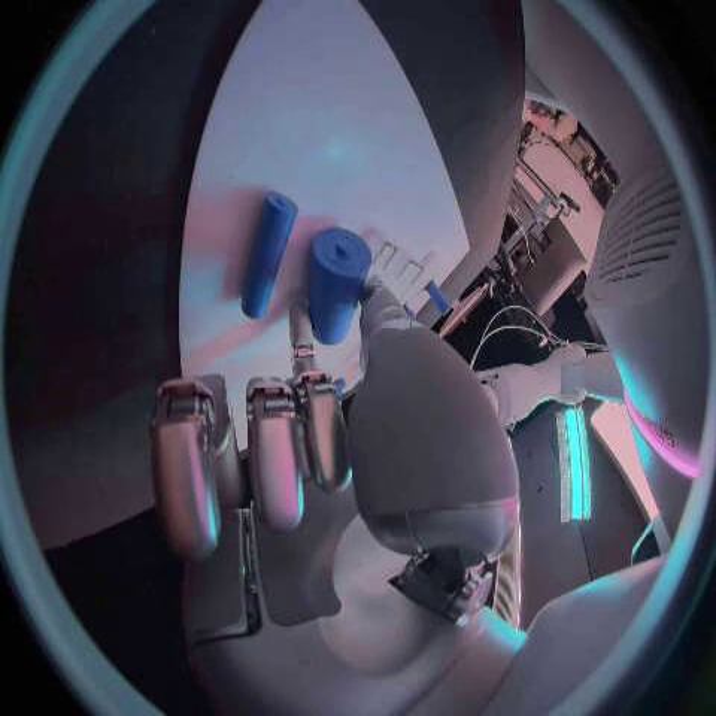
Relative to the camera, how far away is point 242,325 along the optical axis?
0.115m

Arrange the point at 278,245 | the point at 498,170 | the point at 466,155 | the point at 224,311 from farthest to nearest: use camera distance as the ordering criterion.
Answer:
1. the point at 498,170
2. the point at 466,155
3. the point at 224,311
4. the point at 278,245

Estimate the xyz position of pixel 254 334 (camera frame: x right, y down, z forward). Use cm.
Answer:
(-6.9, -1.3, 12.9)

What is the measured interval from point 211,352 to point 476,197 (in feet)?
0.987

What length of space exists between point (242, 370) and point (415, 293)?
0.231 m

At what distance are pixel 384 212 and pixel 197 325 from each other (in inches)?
5.15

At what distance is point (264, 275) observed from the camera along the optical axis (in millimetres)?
82

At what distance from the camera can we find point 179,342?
86 millimetres

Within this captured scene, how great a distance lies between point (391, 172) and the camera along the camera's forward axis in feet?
0.334

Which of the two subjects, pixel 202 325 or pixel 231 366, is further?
pixel 231 366

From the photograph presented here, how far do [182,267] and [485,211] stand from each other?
361 millimetres

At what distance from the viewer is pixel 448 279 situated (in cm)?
37.0

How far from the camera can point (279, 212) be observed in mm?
67

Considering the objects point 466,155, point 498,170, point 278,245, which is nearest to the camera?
point 278,245

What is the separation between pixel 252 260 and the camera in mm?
79

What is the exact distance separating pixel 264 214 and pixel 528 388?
19.93 inches

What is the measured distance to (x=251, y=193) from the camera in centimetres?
6.6

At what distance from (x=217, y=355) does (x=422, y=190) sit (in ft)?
0.583

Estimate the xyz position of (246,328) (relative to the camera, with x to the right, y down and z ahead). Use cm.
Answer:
(-7.0, -1.5, 11.9)

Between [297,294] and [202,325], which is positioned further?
[297,294]

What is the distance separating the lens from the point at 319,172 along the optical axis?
0.257 feet

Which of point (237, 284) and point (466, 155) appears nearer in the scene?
point (237, 284)

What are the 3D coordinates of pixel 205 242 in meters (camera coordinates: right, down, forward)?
(-0.062, -0.039, 0.065)
